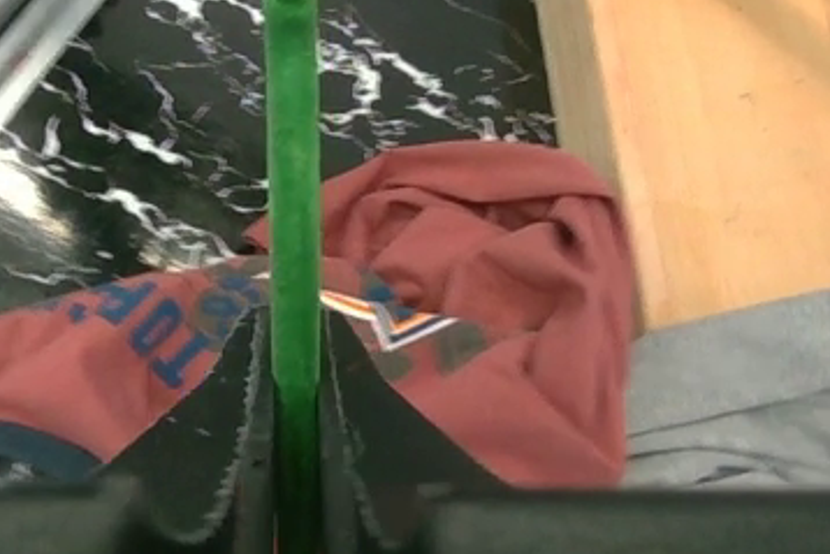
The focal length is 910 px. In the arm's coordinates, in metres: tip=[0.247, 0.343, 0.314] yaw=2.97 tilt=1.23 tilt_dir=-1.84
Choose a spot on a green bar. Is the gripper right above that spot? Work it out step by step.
Green bar: at (288, 1)
Spot straight below the gripper: (134, 469)
Gap right in the picture ≈ -0.014 m, ignoring height (the point only appears right of the landing spot because of the viewpoint)
Gap up in the picture ≈ 0.028 m
Picture right, in the arm's axes = (cos(yaw), sin(yaw)) = (cos(2.97), sin(2.97)) = (-0.985, 0.171)
Picture up, in the arm's axes = (-sin(yaw), cos(yaw)) = (-0.171, -0.985)
Move = gap right * picture right + gap up * picture up = -0.014 * (-0.985, 0.171) + 0.028 * (-0.171, -0.985) = (0.009, -0.030) m
Goal = tip + move = (0.247, 0.343) + (0.009, -0.030) = (0.256, 0.313) m
Length of the move = sqrt(0.009^2 + (-0.030)^2) = 0.031 m
Lined up (within 0.02 m)? 0.031 >= 0.02, so no
